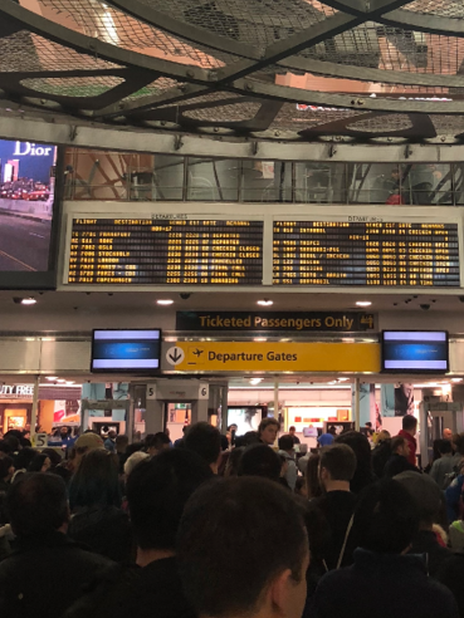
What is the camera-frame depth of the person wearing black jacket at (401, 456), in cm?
467.6
